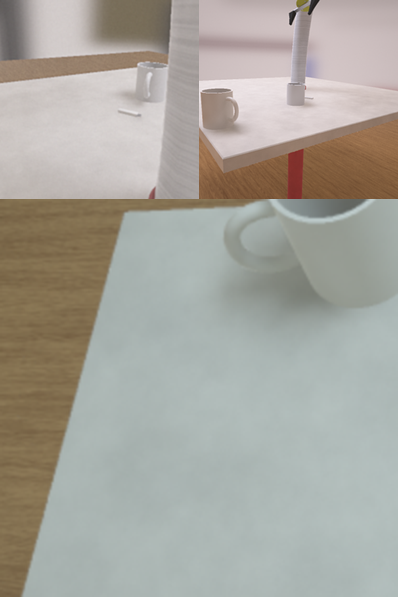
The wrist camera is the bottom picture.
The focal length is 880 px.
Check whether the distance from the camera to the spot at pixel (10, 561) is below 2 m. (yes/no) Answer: yes
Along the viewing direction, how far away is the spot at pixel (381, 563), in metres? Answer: 0.461 m
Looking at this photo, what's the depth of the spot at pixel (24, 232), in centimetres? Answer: 174.8 cm
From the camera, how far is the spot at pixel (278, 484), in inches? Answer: 19.8 in
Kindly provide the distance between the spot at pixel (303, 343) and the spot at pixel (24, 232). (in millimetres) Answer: 1302 mm
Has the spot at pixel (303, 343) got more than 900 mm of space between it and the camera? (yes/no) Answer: no
